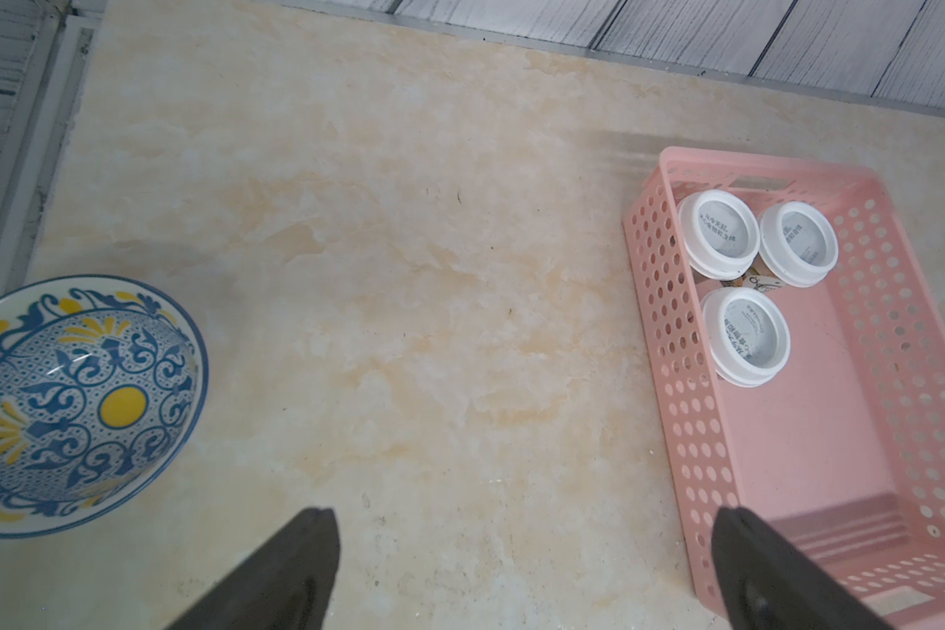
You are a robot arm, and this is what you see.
Q: To push the blue patterned bowl at pixel (63, 385) aside, should the gripper travel along the left or right part of the frame?
A: left
Q: To move the yogurt cup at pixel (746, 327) to the centre of the picture, should it be slid left or right?
A: left
Q: To drag the yogurt cup toward the middle of the image, which side of it do you hold, left or right?
A: left
